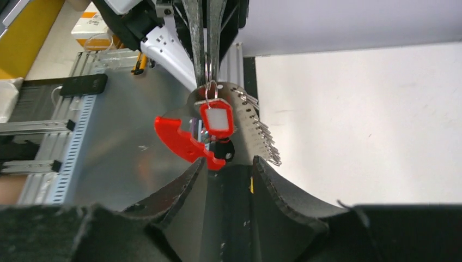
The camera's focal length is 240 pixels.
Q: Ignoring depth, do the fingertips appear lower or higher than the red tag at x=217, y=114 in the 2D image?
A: lower
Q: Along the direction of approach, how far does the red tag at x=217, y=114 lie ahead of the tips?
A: 38 millimeters
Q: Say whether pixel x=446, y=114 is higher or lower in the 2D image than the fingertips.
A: higher
